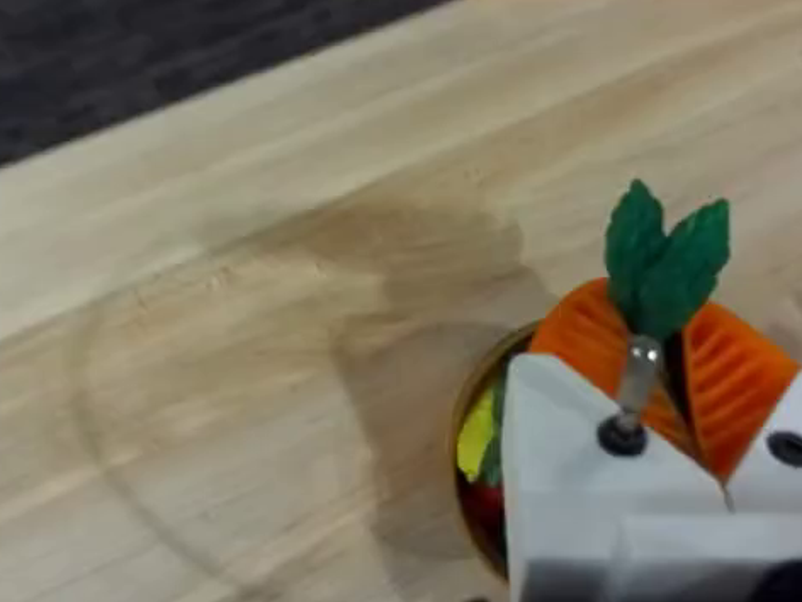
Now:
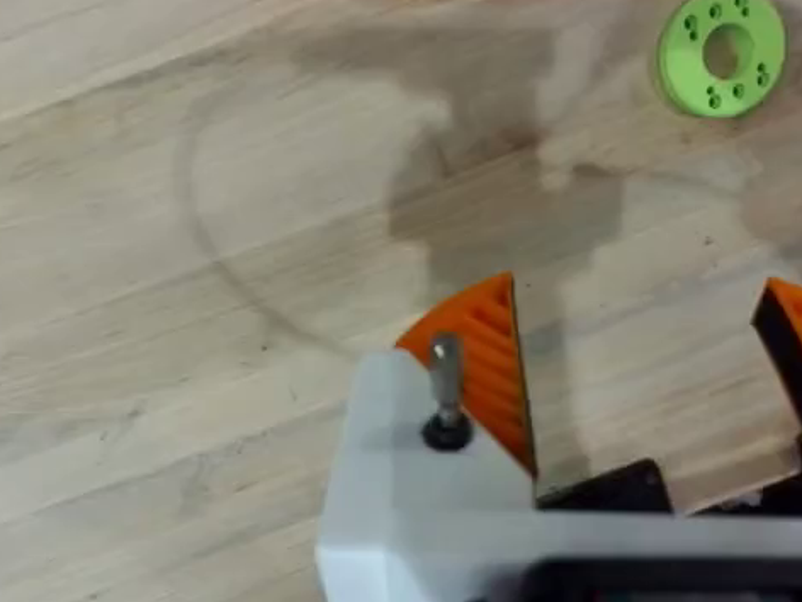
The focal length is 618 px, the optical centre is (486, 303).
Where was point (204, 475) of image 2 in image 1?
out of view
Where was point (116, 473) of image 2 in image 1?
out of view
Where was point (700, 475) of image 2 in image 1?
out of view
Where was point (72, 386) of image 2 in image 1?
out of view
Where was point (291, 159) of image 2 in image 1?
out of view
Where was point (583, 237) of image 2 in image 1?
out of view
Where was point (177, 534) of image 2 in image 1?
out of view
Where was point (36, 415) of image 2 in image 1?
out of view
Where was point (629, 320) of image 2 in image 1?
out of view
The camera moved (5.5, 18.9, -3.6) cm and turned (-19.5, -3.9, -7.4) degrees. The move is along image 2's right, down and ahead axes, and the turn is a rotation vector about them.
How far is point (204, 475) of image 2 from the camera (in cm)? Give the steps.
Same point in image 1: out of view, so can't triangulate
Depth by eye ≈ 48.1 cm
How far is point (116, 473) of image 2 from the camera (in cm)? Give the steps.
Same point in image 1: out of view, so can't triangulate
Depth by eye ≈ 47.3 cm
